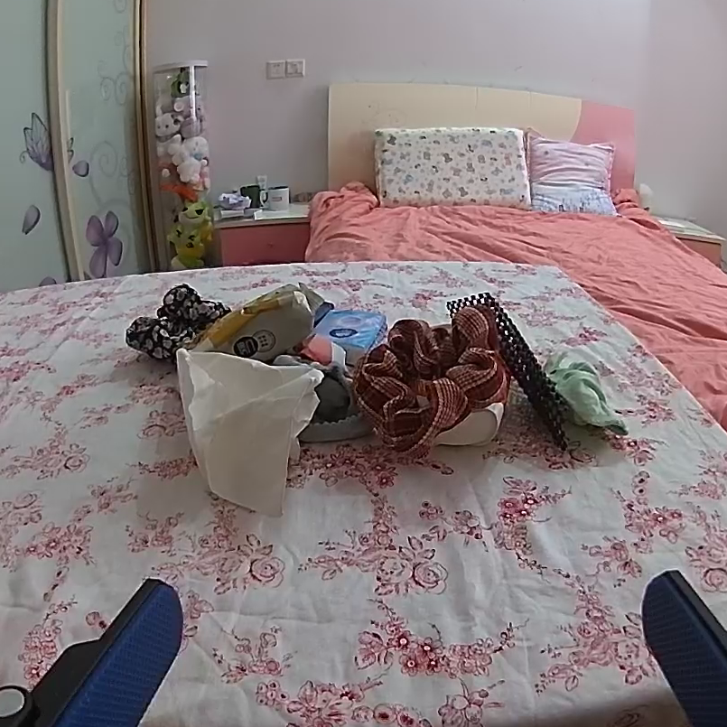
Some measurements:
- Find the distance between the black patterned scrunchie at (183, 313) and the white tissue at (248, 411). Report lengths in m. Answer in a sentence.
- Taking depth into account, the black patterned scrunchie at (183, 313) and the white tissue at (248, 411) are 0.195 m apart.
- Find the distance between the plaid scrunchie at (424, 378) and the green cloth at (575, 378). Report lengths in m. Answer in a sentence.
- Taking depth into account, the plaid scrunchie at (424, 378) and the green cloth at (575, 378) are 0.102 m apart.
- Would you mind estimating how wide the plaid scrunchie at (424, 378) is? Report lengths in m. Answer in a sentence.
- The real-world width of the plaid scrunchie at (424, 378) is close to 0.091 m.
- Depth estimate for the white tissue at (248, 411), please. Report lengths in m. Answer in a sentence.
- The white tissue at (248, 411) is at a depth of 0.283 m.
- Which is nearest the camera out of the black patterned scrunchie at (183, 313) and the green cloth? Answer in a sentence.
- From the camera's viewpoint, the closer of the black patterned scrunchie at (183, 313) and the green cloth is the green cloth.
